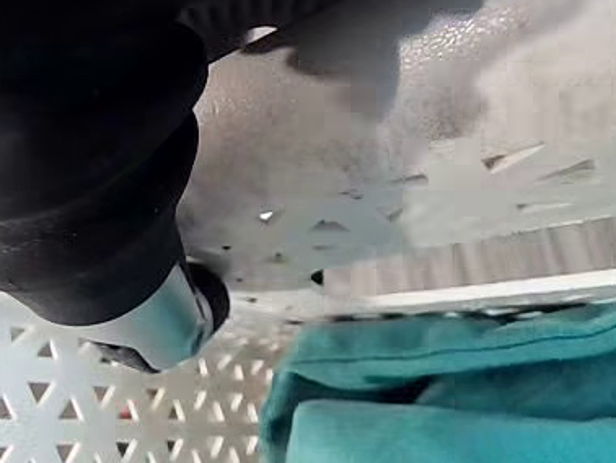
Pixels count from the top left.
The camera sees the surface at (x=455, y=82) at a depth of 2.6 in.
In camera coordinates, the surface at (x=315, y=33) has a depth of 2.7 in.
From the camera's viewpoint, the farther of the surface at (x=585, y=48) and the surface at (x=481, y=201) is the surface at (x=481, y=201).
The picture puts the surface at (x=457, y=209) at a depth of 3.5 in.
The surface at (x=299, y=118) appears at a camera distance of 2.9 in.
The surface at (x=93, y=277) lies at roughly 2.5 in from the camera.
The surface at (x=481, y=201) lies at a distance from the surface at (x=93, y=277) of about 2.5 in.
